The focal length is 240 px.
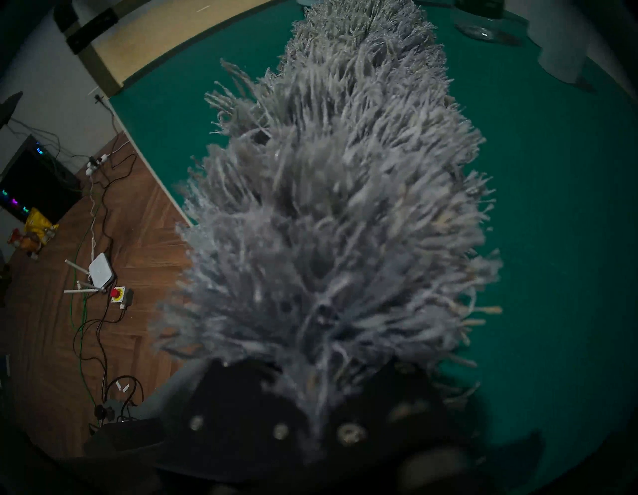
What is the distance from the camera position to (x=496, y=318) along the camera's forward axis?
10.6cm

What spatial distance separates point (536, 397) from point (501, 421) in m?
0.021

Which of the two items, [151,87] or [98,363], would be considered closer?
[151,87]

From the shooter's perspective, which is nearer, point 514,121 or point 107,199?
point 514,121

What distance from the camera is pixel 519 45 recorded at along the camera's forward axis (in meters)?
0.213

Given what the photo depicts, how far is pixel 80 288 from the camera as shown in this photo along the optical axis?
110.6 cm

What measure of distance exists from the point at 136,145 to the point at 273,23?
10.47 inches

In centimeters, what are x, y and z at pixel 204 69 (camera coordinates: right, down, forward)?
(-13.4, -21.5, 26.2)

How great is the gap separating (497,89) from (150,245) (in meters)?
1.399

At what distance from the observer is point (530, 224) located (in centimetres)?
12.3

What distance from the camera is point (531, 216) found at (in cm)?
12.5

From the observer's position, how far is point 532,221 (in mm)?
123

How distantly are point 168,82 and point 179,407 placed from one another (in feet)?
2.845

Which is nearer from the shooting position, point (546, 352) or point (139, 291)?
point (546, 352)

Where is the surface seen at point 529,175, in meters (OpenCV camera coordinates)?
(0.139, -0.046, 0.136)

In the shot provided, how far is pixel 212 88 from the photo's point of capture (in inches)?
9.27

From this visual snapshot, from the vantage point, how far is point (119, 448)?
0.441 metres
